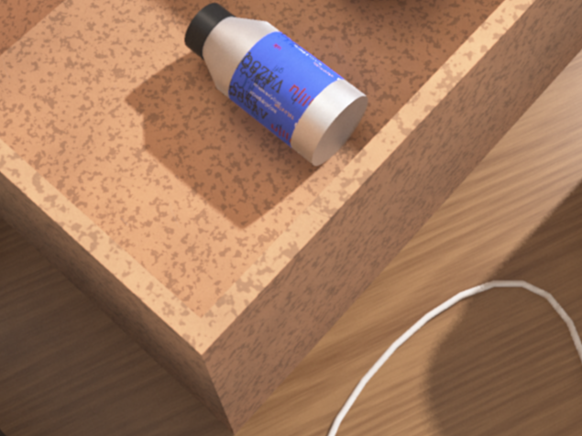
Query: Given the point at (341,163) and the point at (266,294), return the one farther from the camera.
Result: the point at (341,163)
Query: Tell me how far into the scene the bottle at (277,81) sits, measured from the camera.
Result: 46.0 centimeters
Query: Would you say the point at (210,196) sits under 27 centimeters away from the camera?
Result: no
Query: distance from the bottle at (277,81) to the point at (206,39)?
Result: 5.2 centimeters
